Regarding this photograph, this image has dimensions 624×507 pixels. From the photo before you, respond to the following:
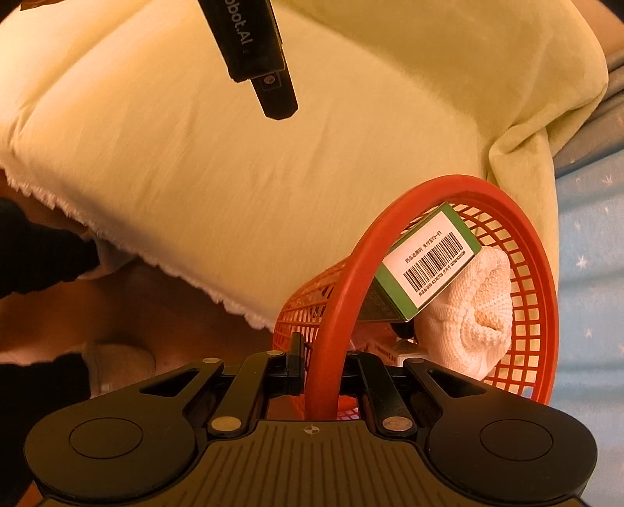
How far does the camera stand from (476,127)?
0.496 metres

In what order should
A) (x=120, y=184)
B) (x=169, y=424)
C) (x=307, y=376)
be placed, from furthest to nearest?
(x=120, y=184)
(x=307, y=376)
(x=169, y=424)

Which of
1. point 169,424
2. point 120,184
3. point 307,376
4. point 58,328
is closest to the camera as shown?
point 169,424

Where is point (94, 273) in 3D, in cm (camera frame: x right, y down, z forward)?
(-55.2, 1.2, 65.6)

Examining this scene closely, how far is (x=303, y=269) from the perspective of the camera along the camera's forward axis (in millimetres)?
370

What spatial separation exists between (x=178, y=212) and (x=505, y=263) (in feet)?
1.135

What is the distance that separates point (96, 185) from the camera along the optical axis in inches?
12.55

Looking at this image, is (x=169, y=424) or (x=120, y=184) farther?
(x=120, y=184)

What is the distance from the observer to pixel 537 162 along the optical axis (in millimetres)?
430

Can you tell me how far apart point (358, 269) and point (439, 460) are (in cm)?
6.3

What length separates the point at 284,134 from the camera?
38.0cm

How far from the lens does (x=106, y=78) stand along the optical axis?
1.050 ft

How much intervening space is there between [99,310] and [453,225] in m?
0.809

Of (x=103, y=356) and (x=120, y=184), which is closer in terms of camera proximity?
(x=120, y=184)

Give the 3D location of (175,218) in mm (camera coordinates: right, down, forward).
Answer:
(-154, -63, 341)

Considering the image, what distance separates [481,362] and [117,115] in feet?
1.636

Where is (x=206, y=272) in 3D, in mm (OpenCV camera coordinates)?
(-116, 5, 355)

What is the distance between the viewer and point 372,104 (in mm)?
426

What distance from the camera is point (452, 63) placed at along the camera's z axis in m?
0.455

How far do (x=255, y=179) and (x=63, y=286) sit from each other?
26.29 inches

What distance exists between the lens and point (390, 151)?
0.423m

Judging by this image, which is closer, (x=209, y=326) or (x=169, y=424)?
(x=169, y=424)

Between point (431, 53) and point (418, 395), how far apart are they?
26.65 inches
